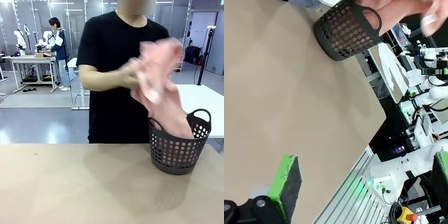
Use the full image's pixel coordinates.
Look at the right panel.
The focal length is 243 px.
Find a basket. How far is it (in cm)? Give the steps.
Pixel: (345, 31)
Edges: (330, 8), (365, 49)
Apparent span = √((365 − 330)² + (49 − 8)²) = 54 px
Physical span ≈ 20.4 cm
Depth = focal length × physical span / apparent span = 243 × 20.4 / 54 = 91.8 cm
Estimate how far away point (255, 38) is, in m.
0.545
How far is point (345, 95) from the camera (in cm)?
88.7
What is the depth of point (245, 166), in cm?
36.8
